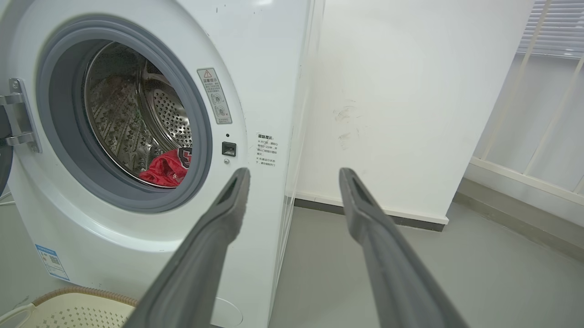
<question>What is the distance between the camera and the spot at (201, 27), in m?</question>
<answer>Somewhere near 0.280 m.</answer>
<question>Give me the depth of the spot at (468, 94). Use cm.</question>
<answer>78.9 cm or so.</answer>
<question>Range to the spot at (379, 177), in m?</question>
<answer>Its depth is about 0.953 m.</answer>
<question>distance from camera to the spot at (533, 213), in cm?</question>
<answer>Around 109.1 cm.</answer>
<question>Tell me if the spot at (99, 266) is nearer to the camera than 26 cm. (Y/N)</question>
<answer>N.</answer>
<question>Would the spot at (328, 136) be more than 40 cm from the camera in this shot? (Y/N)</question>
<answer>Y.</answer>
